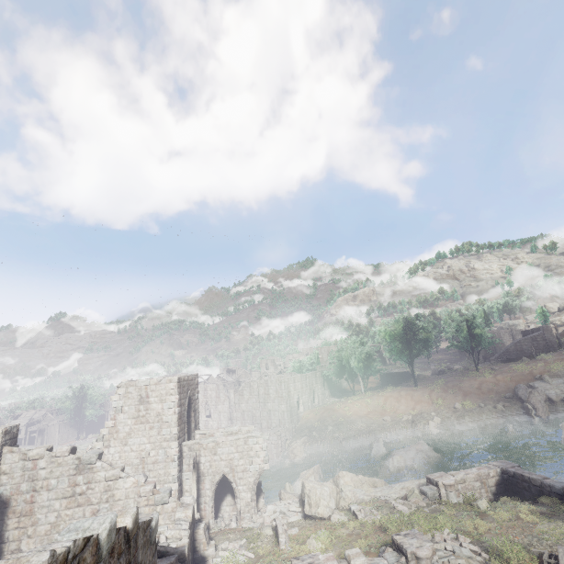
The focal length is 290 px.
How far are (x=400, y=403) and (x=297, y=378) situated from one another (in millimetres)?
17162

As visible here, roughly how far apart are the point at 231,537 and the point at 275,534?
2858 mm

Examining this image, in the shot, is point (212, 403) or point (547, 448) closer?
point (547, 448)

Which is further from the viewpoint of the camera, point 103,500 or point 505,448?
point 505,448

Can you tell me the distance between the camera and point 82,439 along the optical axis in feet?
236

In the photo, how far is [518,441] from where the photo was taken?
3335 centimetres

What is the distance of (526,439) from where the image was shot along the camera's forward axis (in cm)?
3340

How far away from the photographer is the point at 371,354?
54910mm

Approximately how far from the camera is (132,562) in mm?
6123

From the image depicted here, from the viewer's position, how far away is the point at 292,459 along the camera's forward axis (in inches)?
1511

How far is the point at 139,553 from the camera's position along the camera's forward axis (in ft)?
21.6

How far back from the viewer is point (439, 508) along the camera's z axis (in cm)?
1641

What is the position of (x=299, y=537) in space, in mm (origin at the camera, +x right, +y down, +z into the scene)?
(985, 14104, 15914)

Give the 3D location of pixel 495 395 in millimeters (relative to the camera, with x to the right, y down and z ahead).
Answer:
(31209, 16833, 42528)

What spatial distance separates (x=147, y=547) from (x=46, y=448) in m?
11.9

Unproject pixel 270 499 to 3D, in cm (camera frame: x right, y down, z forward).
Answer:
(-112, 2143, 2851)

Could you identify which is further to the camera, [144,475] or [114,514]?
[144,475]

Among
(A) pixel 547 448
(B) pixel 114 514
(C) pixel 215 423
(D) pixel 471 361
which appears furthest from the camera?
(D) pixel 471 361

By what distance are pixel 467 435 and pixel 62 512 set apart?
41.1m

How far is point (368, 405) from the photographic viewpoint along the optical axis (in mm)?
48309

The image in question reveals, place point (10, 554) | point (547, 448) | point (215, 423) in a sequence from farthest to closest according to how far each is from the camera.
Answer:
point (215, 423), point (547, 448), point (10, 554)

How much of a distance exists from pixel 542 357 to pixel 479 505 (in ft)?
141

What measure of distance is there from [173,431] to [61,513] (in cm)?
672
